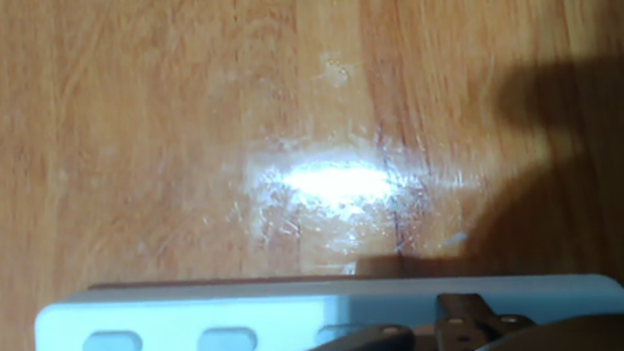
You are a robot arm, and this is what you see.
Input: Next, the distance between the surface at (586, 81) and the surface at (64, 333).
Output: 21.5 cm
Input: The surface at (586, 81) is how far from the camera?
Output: 23.2 cm
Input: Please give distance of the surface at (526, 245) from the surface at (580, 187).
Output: 3.0 cm
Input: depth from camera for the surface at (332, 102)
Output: 24.8 cm
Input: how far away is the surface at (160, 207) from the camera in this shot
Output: 26.1 cm
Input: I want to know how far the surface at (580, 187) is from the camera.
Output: 23.4 cm
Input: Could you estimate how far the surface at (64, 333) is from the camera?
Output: 23.3 cm
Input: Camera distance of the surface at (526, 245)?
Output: 23.8 cm
